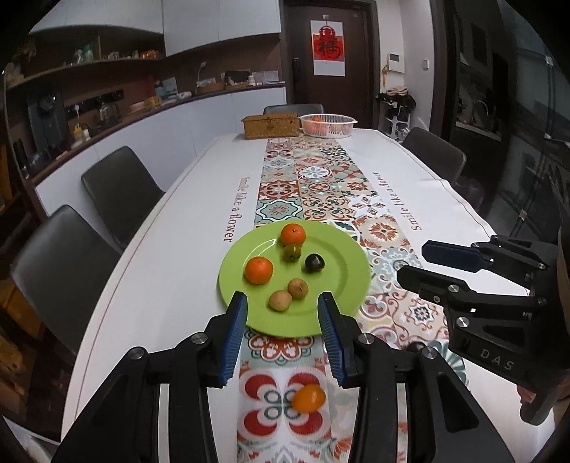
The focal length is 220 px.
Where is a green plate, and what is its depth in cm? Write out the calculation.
Position in the image: (345, 275)
Edges: (218, 278), (370, 278)
Size in the image = 370 - 218 = 152 px
Real size: about 21.5 cm
Depth = focal length * real size / size in the image = 220 * 21.5 / 152 = 31.1 cm
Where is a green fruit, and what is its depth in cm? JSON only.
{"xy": [291, 253], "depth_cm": 32.7}
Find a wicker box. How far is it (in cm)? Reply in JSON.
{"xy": [280, 124], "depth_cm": 87.5}
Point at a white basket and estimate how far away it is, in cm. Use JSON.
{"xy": [329, 126], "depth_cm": 83.9}
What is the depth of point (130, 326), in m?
0.264
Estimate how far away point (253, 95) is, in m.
1.550
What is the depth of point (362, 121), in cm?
207.4
